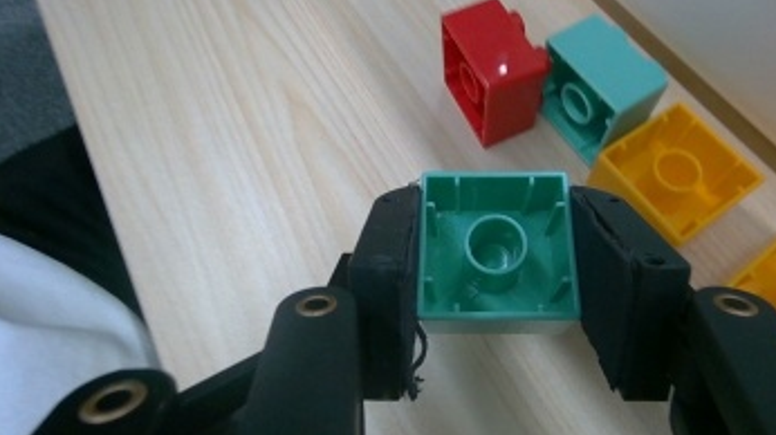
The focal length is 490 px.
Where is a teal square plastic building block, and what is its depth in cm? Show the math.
Position in the image: (496, 281)
Edges: (499, 173), (499, 330)
Size in the image = 330 − 173 = 157 px
True size ≈ 3.1 cm
Distance from the camera = focal length × true size ÷ size in the image = 490 × 3.1 ÷ 157 = 9.7 cm
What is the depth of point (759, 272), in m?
0.127
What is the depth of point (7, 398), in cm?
13.5
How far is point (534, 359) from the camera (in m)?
0.131
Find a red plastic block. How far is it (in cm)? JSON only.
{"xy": [494, 63], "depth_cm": 13.6}
